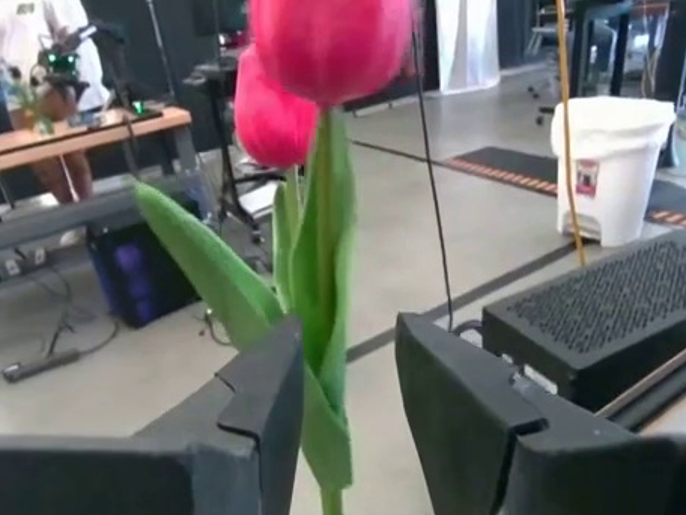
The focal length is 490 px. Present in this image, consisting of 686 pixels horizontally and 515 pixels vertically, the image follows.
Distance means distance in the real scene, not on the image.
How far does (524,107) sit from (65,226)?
13.705ft

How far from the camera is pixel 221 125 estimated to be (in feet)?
9.28

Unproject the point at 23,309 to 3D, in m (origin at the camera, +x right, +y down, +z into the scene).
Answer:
(-1.678, 0.272, 2.425)

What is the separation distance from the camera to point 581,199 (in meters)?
2.31

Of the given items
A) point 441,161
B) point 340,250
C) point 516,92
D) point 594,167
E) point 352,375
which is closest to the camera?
point 340,250

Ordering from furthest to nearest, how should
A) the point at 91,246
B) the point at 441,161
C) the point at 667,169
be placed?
the point at 441,161 > the point at 667,169 > the point at 91,246

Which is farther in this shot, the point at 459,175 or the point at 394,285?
the point at 459,175

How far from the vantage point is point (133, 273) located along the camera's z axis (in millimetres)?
2067

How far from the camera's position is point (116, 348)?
2021mm

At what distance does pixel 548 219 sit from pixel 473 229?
0.41 metres

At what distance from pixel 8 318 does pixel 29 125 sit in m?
0.98

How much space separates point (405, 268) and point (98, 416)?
4.774 feet

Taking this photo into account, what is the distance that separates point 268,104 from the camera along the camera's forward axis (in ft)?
0.56

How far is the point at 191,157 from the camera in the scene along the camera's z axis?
7.695 feet

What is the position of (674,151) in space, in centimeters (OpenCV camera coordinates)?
(210.6, -67.6, 323.9)

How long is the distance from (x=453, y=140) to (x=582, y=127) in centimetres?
203.1

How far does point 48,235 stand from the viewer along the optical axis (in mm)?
2097

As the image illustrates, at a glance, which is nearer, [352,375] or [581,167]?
[352,375]

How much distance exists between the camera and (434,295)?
213.8 cm

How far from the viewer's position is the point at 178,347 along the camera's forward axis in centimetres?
198.9

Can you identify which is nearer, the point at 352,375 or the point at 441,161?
the point at 352,375

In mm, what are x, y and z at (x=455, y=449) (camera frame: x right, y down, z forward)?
(17, 30, 77)

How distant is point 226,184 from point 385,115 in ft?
8.82
